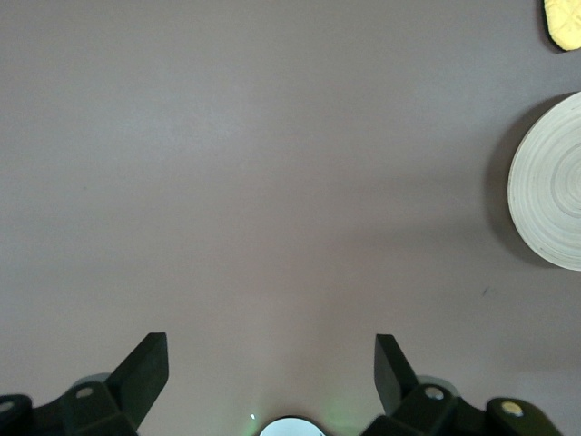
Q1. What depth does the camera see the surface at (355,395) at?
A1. 70.0cm

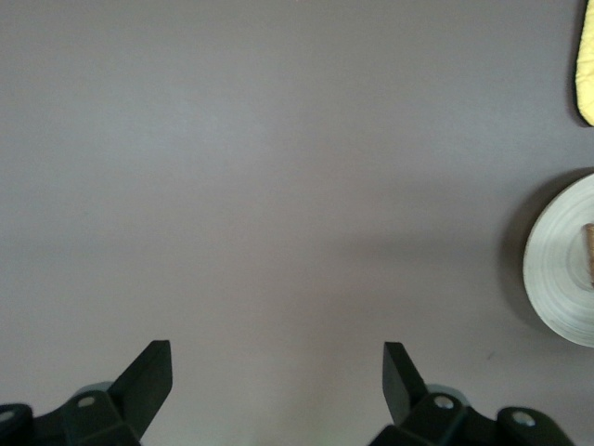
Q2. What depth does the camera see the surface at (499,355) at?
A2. 64.5cm

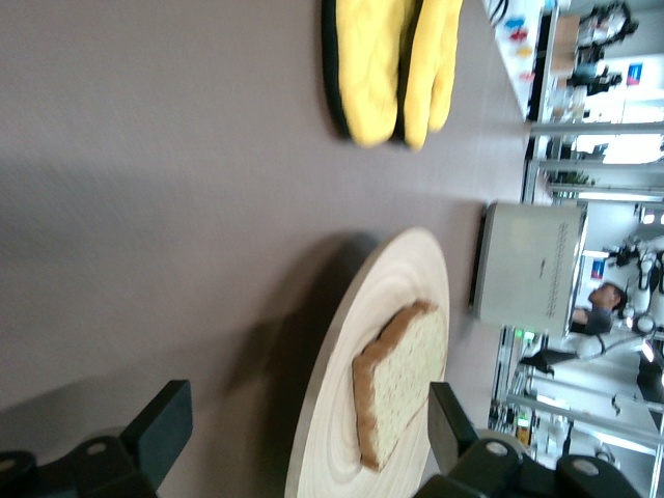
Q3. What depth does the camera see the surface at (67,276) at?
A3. 13.6cm

